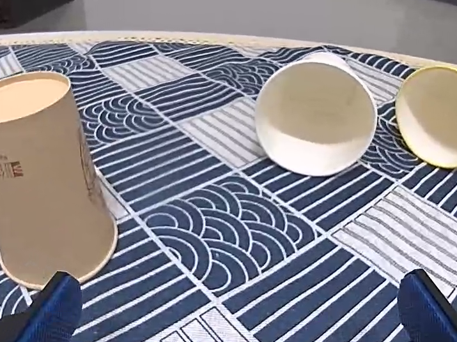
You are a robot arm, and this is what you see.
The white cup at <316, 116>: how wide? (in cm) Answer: 8 centimeters
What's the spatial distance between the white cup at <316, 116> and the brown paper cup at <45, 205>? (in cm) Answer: 17 centimeters
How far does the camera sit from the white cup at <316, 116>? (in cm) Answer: 25 centimeters
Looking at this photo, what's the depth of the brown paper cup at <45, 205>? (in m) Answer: 0.15 meters
